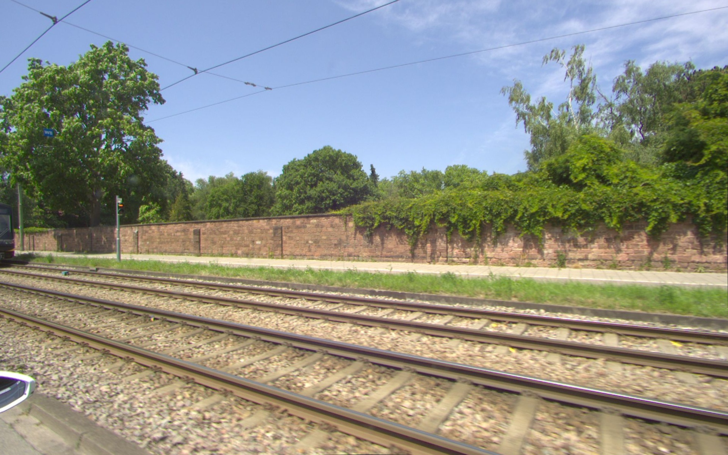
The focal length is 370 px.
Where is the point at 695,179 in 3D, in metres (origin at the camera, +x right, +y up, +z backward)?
(9.61, 1.53, -10.81)

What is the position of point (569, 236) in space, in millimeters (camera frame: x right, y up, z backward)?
(6762, -68, -12272)

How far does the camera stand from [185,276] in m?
13.4

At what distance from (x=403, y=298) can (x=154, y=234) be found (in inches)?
904

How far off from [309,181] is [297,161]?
606 centimetres

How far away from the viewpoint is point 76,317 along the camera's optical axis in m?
7.38

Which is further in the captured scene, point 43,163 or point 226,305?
point 43,163

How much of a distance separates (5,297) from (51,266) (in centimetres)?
1016

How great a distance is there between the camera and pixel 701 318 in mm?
5836

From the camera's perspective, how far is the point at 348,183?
216ft

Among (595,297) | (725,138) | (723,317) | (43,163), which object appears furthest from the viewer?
(43,163)

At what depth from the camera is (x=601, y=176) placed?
40.3 ft

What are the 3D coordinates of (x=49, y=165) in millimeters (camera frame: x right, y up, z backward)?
(-22037, 4599, -26018)

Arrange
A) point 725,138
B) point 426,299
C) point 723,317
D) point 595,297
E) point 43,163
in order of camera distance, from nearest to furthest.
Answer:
point 723,317, point 595,297, point 426,299, point 725,138, point 43,163

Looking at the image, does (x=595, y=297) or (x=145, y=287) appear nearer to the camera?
(x=595, y=297)

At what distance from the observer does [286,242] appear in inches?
741

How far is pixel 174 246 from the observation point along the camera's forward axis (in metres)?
24.3

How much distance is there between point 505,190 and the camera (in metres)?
14.3

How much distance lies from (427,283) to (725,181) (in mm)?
8889

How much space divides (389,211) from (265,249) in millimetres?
7798

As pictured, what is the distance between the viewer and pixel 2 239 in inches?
806

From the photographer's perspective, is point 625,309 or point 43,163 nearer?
point 625,309

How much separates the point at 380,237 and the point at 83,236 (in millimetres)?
29193
